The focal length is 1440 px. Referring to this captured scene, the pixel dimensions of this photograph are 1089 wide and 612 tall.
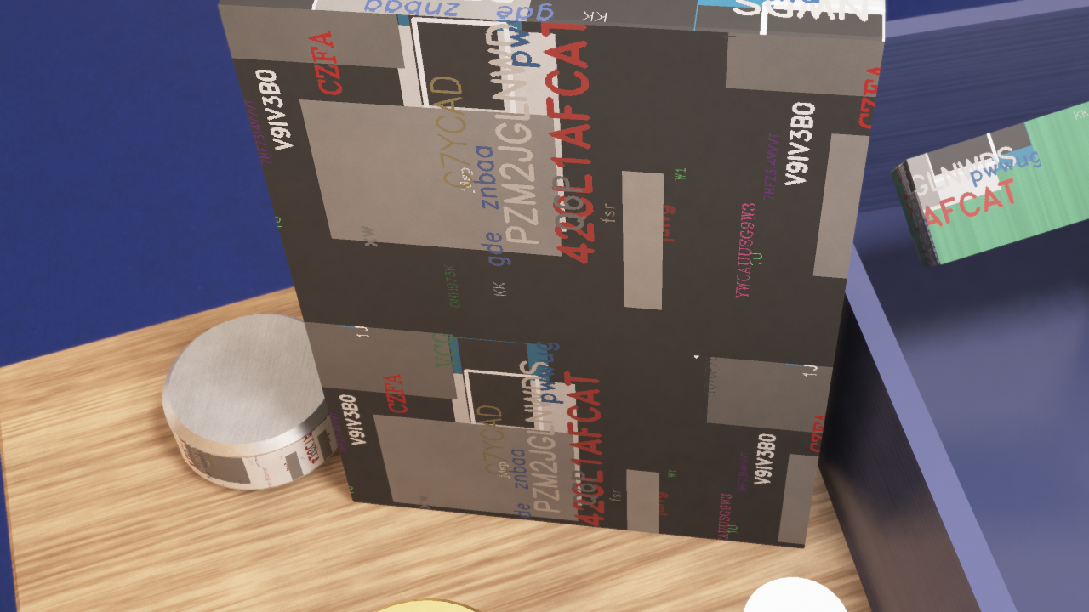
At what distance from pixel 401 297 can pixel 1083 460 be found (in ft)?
1.07

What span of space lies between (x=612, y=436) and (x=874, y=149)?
9.35 inches

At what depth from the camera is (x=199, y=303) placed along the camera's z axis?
2.03 m

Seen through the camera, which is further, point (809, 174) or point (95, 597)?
point (95, 597)

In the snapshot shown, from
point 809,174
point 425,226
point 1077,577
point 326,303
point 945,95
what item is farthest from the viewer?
point 945,95

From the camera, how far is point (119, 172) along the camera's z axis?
221.6 centimetres

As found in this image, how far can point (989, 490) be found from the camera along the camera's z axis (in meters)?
0.65

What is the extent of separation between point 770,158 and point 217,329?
1.078 feet

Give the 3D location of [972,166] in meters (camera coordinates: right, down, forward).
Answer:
(0.177, -0.058, 0.597)

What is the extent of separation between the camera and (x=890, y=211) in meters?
0.77

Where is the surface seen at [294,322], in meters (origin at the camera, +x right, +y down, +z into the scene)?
(-0.120, 0.008, 0.694)

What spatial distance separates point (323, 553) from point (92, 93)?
186.5cm

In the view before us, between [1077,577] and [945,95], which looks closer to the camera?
[1077,577]

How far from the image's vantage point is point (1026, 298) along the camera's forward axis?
2.369 feet

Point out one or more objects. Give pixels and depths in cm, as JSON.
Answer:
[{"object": "can", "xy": [249, 404], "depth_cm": 66.3}]

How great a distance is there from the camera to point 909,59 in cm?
69.2

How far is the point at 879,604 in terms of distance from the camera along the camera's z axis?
60.3 centimetres

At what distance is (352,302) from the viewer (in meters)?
0.56
